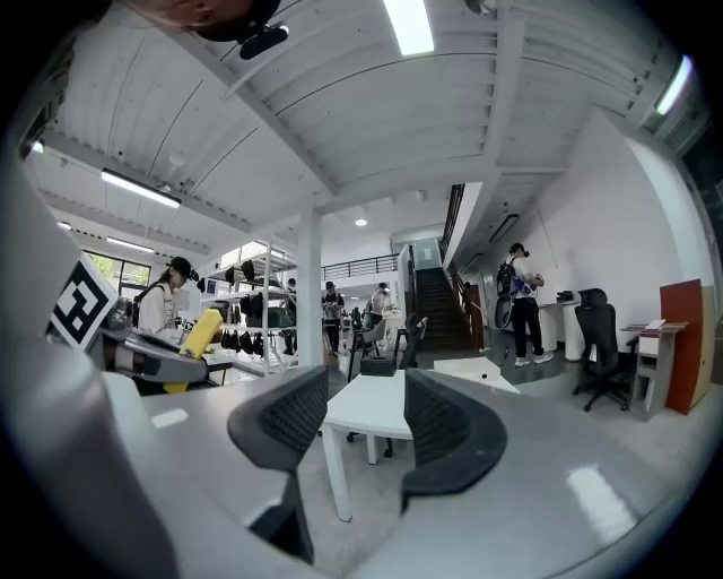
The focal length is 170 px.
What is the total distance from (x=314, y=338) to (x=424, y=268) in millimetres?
5388

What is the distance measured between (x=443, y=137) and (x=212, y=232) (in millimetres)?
4204

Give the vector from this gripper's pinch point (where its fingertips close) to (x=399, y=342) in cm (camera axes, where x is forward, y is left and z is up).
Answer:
(173.5, -37.9, -59.1)

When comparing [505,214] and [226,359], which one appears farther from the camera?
[505,214]

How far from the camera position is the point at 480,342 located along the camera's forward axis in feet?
9.69

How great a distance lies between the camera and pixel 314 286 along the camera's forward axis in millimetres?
2095

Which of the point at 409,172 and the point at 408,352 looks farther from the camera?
the point at 409,172

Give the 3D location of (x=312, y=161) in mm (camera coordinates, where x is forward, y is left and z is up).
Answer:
(1625, 613, 1405)

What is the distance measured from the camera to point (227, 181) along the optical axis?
1.69 m

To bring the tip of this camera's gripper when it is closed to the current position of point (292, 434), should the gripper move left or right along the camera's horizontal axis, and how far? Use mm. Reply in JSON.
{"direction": "left", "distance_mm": 28}

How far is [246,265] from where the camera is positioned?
1.73m

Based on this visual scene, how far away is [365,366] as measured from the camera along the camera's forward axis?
97.6cm

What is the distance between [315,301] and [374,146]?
1.94 metres

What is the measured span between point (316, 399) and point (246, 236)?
12.292 ft

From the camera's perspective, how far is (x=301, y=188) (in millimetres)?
2114

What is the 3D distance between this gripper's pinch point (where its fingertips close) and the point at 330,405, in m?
0.67

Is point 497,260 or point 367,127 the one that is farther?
point 497,260

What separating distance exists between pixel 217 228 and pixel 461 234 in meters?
5.00

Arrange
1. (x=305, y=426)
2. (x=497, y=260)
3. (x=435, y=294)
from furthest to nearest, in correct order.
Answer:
(x=435, y=294)
(x=497, y=260)
(x=305, y=426)

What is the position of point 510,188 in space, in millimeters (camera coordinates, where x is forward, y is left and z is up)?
(2012, -2304, 1554)

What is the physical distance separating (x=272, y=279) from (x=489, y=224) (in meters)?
4.24

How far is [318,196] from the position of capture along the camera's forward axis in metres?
2.21

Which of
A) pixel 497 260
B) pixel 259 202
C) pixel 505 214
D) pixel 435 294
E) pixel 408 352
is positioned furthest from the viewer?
pixel 435 294

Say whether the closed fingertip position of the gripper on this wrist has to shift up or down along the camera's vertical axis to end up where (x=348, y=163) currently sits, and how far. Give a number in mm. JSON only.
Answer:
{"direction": "up", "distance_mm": 1512}

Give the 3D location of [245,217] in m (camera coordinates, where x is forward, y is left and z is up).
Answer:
(2.565, 2.177, 1.216)

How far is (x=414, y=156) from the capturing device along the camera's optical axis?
1690 mm

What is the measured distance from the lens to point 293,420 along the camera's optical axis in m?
0.06
